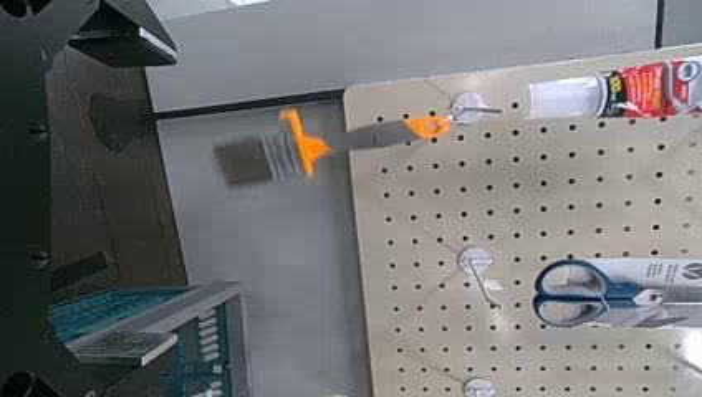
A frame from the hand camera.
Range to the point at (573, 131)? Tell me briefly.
Relative to the camera, the point at (573, 131) sits at a depth of 37.9 cm.
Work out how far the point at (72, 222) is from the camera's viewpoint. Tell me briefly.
The camera is separated from the point at (72, 222) by 36.9 cm.
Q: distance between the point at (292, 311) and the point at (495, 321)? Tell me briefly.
The point at (495, 321) lies at a distance from the point at (292, 311) of about 26.8 cm.
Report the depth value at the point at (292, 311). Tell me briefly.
The depth of the point at (292, 311) is 50.3 cm.
